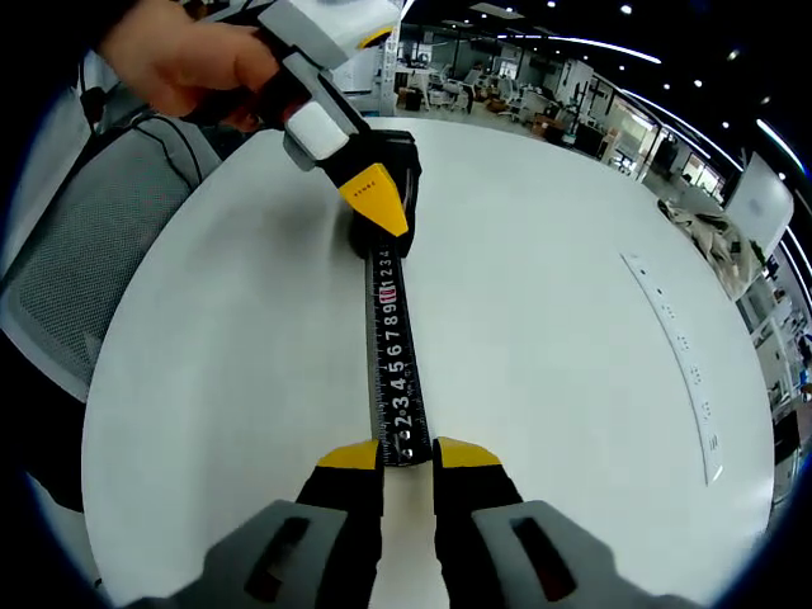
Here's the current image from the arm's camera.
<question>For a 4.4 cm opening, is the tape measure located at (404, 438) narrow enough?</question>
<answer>Yes</answer>
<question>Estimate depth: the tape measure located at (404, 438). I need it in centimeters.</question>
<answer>About 11.1 cm</answer>
